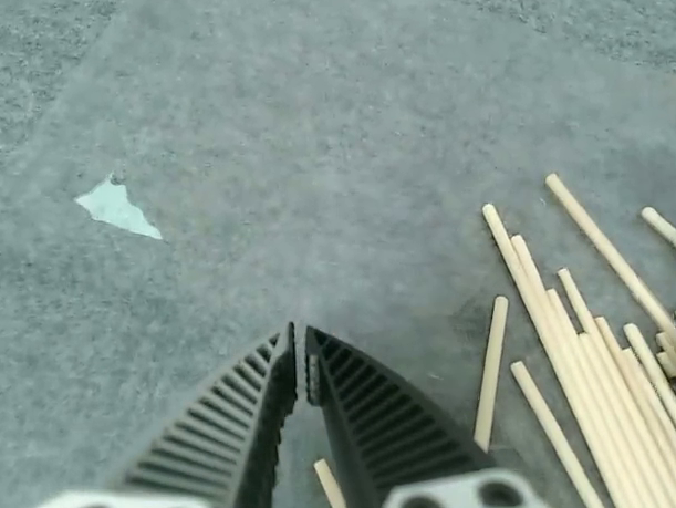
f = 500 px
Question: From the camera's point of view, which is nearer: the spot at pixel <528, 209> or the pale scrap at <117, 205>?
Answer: pale scrap at <117, 205>

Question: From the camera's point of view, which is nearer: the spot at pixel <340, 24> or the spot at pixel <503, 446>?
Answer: spot at pixel <503, 446>

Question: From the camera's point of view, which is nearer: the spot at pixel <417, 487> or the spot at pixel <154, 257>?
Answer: spot at pixel <417, 487>

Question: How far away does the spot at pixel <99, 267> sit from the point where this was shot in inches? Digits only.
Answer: 6.5

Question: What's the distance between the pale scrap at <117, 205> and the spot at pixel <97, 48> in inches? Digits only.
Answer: 2.5

